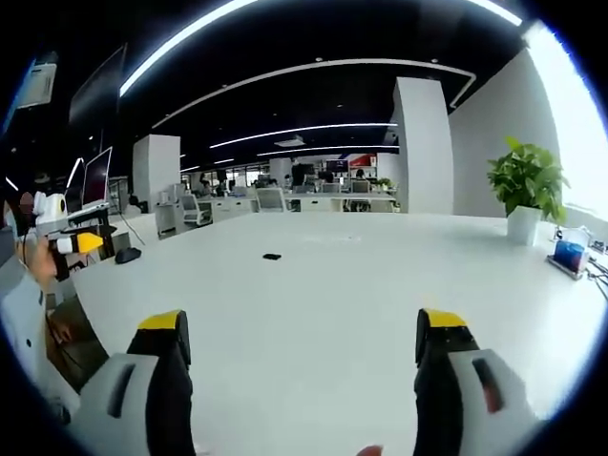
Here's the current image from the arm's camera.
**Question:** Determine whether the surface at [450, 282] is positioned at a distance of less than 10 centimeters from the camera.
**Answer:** nope

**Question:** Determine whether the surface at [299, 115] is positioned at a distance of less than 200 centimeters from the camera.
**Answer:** nope

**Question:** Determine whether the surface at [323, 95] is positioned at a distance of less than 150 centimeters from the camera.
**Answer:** nope

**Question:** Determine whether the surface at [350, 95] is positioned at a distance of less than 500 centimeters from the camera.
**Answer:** yep

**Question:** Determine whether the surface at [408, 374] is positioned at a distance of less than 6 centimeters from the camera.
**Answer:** nope

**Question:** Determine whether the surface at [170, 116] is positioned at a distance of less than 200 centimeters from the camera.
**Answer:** nope

